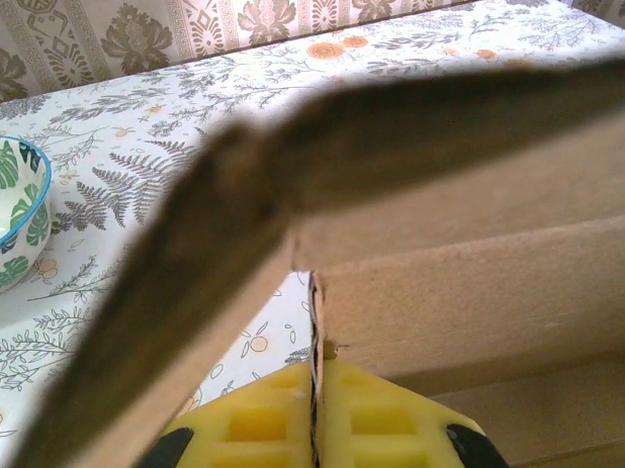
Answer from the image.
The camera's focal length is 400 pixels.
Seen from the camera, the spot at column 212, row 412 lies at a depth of 68 millimetres.
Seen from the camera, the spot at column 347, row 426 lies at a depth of 64 millimetres.
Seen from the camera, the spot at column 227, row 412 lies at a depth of 68 millimetres.
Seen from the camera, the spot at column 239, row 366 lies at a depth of 206 millimetres.
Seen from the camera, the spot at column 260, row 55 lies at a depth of 432 millimetres.
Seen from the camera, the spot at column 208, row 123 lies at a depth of 348 millimetres.
